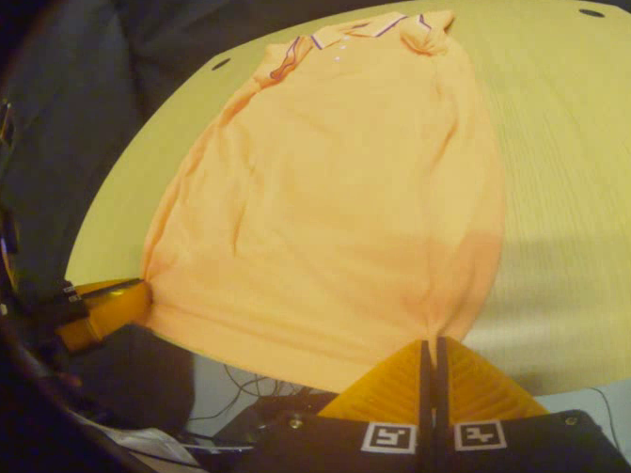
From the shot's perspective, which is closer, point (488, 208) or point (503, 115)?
point (488, 208)

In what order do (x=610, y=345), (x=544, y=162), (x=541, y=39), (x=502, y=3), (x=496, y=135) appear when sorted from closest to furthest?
(x=610, y=345), (x=544, y=162), (x=496, y=135), (x=541, y=39), (x=502, y=3)

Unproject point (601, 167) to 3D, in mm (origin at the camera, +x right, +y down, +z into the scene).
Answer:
(194, -54, 134)

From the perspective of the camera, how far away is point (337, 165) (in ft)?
0.788

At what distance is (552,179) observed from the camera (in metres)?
0.151

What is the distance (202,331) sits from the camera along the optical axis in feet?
0.715

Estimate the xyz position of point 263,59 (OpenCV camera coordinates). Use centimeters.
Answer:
(-13.3, -36.1, 47.8)

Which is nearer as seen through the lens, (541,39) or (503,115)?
(503,115)

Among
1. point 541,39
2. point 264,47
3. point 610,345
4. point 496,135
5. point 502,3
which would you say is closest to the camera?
point 610,345

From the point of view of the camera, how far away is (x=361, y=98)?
28.2 cm

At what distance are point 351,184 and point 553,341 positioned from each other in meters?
0.181

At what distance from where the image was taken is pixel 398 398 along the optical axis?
0.299ft

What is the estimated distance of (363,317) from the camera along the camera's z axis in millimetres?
169

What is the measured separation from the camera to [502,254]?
0.147 metres

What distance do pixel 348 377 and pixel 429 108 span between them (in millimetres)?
248

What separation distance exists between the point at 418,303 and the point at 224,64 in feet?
2.542

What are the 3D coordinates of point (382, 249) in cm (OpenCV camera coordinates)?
(4.1, 0.9, 18.3)

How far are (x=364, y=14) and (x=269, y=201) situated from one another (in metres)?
0.593

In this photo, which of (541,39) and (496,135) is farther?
(541,39)

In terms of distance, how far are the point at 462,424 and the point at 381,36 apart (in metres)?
0.520

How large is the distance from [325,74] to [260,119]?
0.111 metres

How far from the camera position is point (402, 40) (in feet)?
1.063

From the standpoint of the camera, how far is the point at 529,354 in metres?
0.115
